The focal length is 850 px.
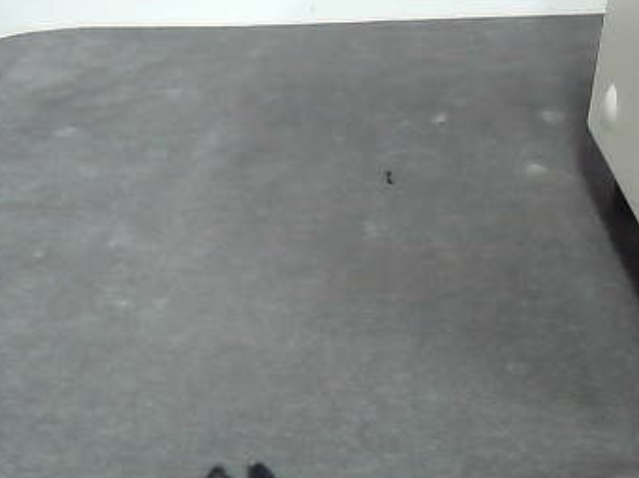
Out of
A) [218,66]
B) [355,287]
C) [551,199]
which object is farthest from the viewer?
[218,66]

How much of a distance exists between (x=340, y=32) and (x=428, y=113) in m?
0.178

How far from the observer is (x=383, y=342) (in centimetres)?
34.1

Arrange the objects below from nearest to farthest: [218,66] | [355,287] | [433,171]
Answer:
[355,287] < [433,171] < [218,66]

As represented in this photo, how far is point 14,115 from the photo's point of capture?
57.0 centimetres

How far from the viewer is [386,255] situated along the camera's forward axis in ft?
1.301

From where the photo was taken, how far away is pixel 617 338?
0.339 meters

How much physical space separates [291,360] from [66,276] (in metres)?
0.126

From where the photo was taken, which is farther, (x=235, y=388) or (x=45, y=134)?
(x=45, y=134)

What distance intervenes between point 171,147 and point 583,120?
0.243 m

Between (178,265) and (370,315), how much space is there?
97 millimetres

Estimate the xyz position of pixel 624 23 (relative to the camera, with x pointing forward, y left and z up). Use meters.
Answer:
(0.379, -0.127, 0.090)

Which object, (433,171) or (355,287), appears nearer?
(355,287)

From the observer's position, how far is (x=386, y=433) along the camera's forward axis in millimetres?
295

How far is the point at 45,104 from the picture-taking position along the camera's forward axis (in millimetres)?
586

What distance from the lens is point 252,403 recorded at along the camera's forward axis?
309 millimetres

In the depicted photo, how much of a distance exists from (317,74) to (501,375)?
34.3 centimetres

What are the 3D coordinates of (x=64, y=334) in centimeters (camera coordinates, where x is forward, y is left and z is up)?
(34.9, 10.7, -4.0)

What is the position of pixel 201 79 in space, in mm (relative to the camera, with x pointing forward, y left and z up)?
(613, 85, 114)

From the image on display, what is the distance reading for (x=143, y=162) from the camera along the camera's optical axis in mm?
494

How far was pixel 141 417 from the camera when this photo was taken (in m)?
0.304

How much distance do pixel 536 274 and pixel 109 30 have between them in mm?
474

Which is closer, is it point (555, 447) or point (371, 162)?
point (555, 447)
